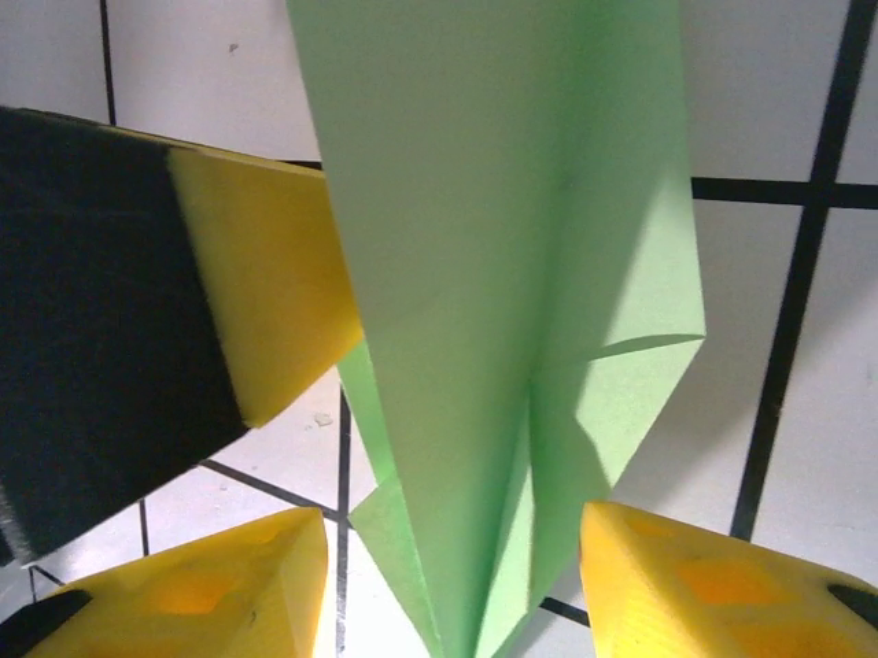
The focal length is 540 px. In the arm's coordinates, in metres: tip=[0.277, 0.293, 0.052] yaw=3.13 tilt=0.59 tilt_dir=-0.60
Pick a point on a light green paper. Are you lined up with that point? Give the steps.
Light green paper: at (563, 240)
Where the gripper would land: (512, 476)
Error right in the image ~ 0.010 m
Error up in the image ~ 0.050 m
Image right, in the arm's axes = (cos(yaw), sin(yaw)) = (cos(3.13), sin(3.13)) = (-1.000, 0.012)
Image up, in the arm's axes = (-sin(yaw), cos(yaw)) = (-0.012, -1.000)
Move = error right * image right + error up * image up = 0.010 * (-1.000, 0.012) + 0.050 * (-0.012, -1.000) = (-0.011, -0.050) m
Target = tip + move = (0.277, 0.293) + (-0.011, -0.050) = (0.266, 0.243) m
Length of the move = sqrt((-0.011)**2 + (-0.050)**2) = 0.051 m
Lined up (within 0.02 m)? 0.051 >= 0.02, so no
